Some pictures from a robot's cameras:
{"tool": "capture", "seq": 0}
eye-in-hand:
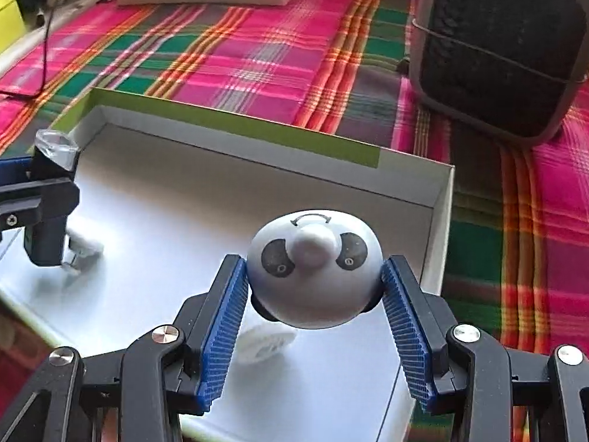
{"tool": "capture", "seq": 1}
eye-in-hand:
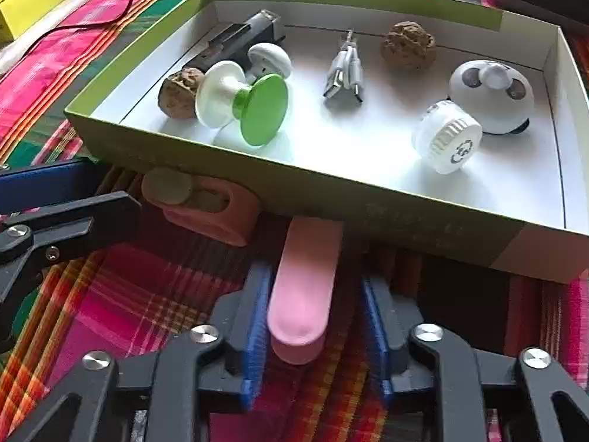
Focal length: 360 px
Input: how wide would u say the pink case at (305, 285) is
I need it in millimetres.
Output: 18 millimetres
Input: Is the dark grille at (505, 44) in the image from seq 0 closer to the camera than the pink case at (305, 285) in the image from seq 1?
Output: no
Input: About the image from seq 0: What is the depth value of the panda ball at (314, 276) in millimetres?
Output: 107 millimetres
